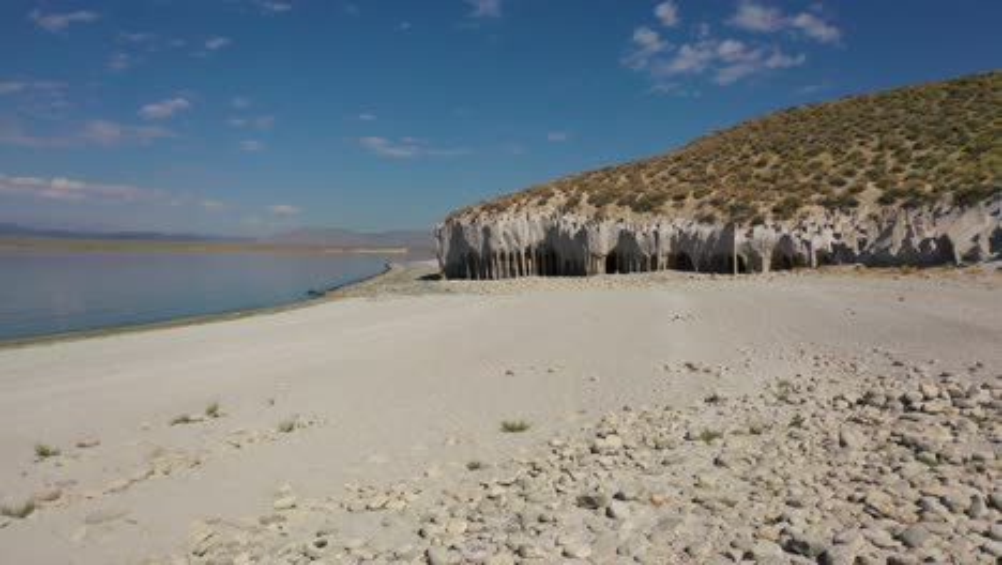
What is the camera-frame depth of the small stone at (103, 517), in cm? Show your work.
Opposite edges: (84, 520), (128, 511)
Real size across the line of sight ≈ 36.8 cm
Size in pixels = √((128 - 84)² + (520 - 511)²) = 45 px
Focal length ≈ 650 px
Distance = focal length · real size / size in pixels = 650 · 36.8 / 45 = 531.6 cm
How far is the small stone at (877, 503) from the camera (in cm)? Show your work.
Opposite edges: (864, 503), (894, 503)
Real size across the line of sight ≈ 19.7 cm
Size in pixels = 894 - 864 = 30 px
Distance = focal length · real size / size in pixels = 650 · 19.7 / 30 = 426.8 cm
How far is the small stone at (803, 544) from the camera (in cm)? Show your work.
Opposite edges: (784, 542), (829, 546)
Real size across the line of sight ≈ 27.1 cm
Size in pixels = √((829 - 784)² + (546 - 542)²) = 45 px
Distance = focal length · real size / size in pixels = 650 · 27.1 / 45 = 391.4 cm
